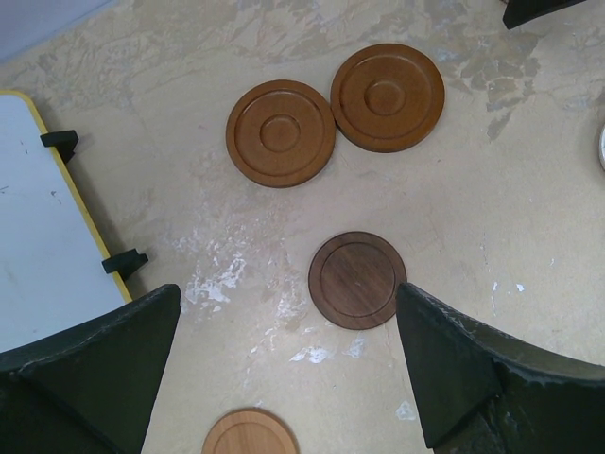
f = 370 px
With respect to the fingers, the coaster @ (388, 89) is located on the right.
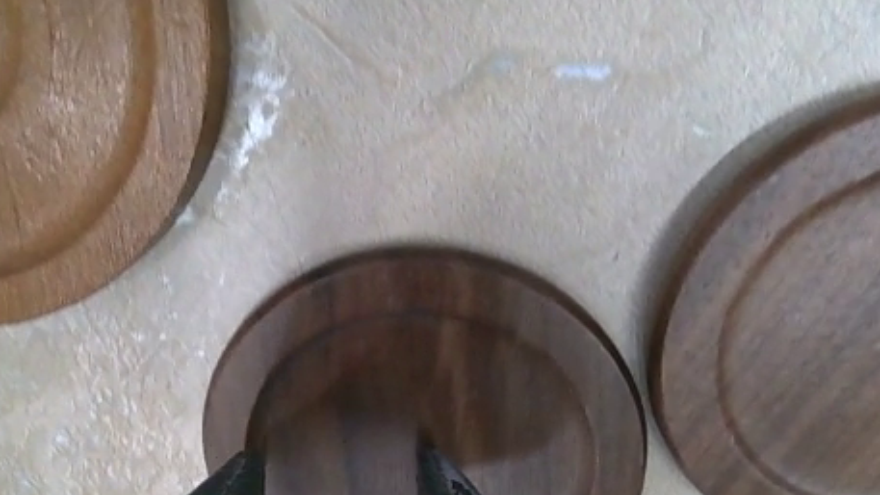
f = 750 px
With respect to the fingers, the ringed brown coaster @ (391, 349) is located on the right.
